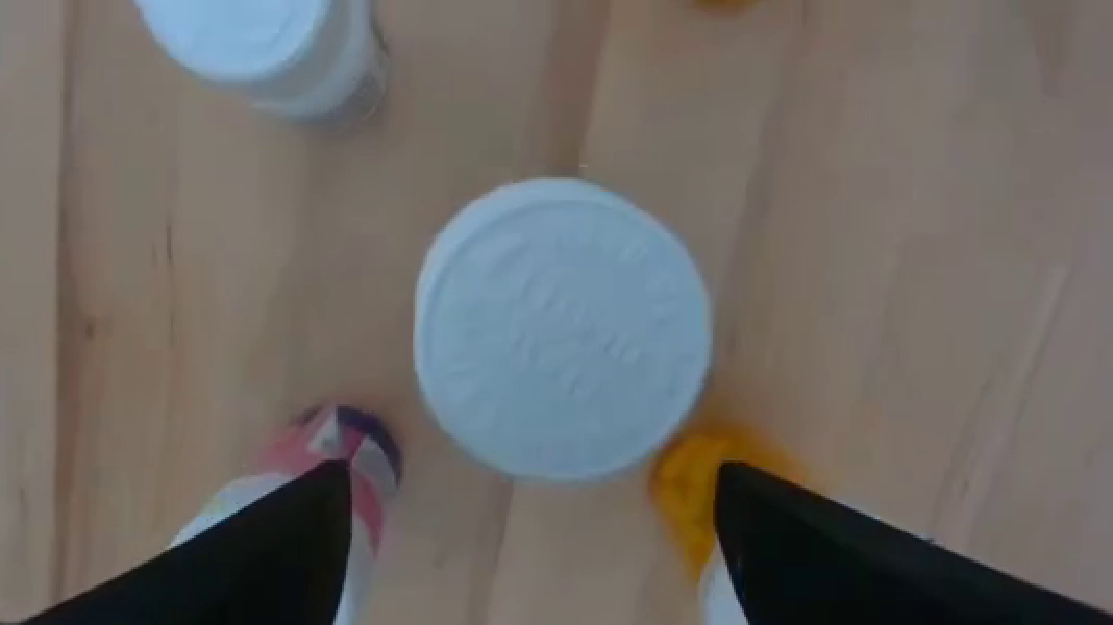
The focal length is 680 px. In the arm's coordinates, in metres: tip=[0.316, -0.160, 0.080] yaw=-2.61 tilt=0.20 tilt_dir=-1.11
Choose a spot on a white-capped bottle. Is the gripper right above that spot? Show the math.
White-capped bottle: pixel (565, 330)
Where the gripper would land: (545, 496)
Error right in the image ≈ 0.003 m
Error up in the image ≈ 0.027 m
Image right, in the arm's axes = (cos(yaw), sin(yaw)) = (cos(-2.61), sin(-2.61)) = (-0.862, -0.507)
Image up, in the arm's axes = (-sin(yaw), cos(yaw)) = (0.507, -0.862)
Move = error right × image right + error up × image up = 0.003 × (-0.862, -0.507) + 0.027 × (0.507, -0.862) = (0.011, -0.025) m
Goal = tip + move = (0.316, -0.160) + (0.011, -0.025) = (0.327, -0.185) m
Distance to move = √(0.011² + (-0.025)²) = 0.027 m
Lined up (within 0.02 m)? 0.027 ≥ 0.02, so no
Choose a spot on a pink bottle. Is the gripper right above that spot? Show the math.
Pink bottle: pixel (340, 442)
Where the gripper would land: (545, 496)
Error right in the image ≈ -0.047 m
Error up in the image ≈ -0.006 m (measured parallel to the ground, though from here the point appears above the landing spot)
Image right, in the arm's axes = (cos(yaw), sin(yaw)) = (cos(-2.61), sin(-2.61)) = (-0.862, -0.507)
Image up, in the arm's axes = (-sin(yaw), cos(yaw)) = (0.507, -0.862)
Move = error right × image right + error up × image up = -0.047 × (-0.862, -0.507) + (-0.006) × (0.507, -0.862) = (0.037, 0.029) m
Goal = tip + move = (0.316, -0.160) + (0.037, 0.029) = (0.353, -0.131) m
Distance to move = √(0.037² + 0.029²) = 0.047 m
Lined up (within 0.02 m)? 0.047 ≥ 0.02, so no
